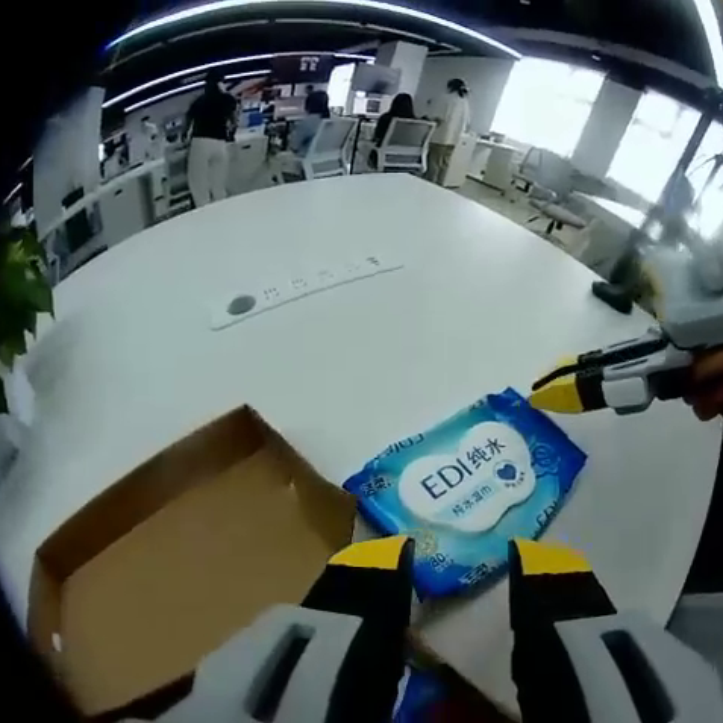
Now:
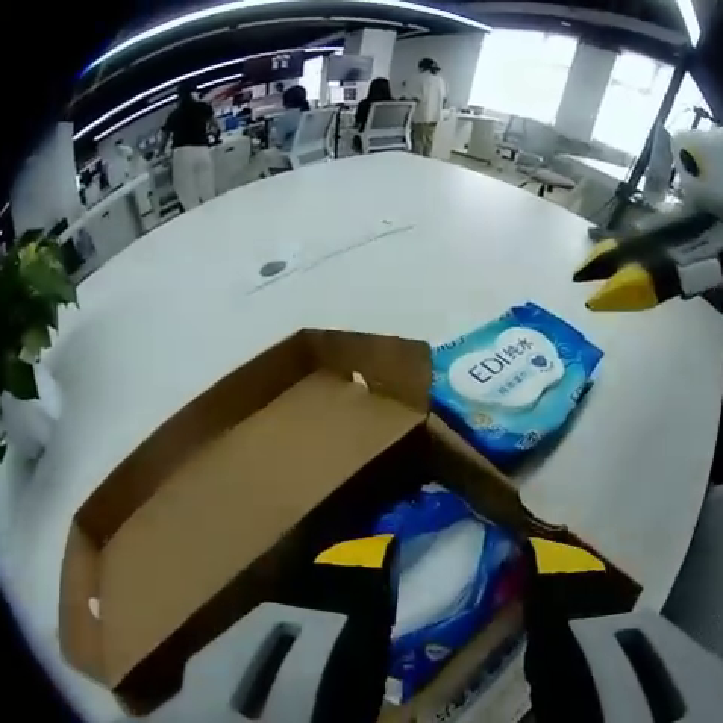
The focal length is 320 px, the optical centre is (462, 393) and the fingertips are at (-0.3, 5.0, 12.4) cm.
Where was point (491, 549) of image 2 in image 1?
[415, 693]
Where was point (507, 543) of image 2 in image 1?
[432, 689]
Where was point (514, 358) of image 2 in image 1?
[478, 466]
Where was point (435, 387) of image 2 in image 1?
[384, 495]
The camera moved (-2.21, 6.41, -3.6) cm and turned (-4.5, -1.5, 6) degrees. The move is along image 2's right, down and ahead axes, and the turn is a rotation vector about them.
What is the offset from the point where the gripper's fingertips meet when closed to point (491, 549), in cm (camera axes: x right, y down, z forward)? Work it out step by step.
Same point in image 1: (415, 693)
Lens distortion: too large to triangulate
Depth by eye ~ 16.2 cm
Right of the camera ~ 1.6 cm
Down from the camera ~ 8.7 cm
Offset = (right, down, depth) - fingertips = (1.6, 8.7, 16.2) - (-0.3, 5.0, 12.4) = (1.9, 3.7, 3.8) cm
Between the fingers? no
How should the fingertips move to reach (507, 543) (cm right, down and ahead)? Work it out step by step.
Same point in image 1: (432, 689)
Lens distortion: too large to triangulate
Depth by eye ~ 16.6 cm
Right of the camera ~ 2.5 cm
Down from the camera ~ 8.5 cm
Offset = (right, down, depth) - fingertips = (2.5, 8.5, 16.6) - (-0.3, 5.0, 12.4) = (2.8, 3.5, 4.2) cm
Between the fingers? no
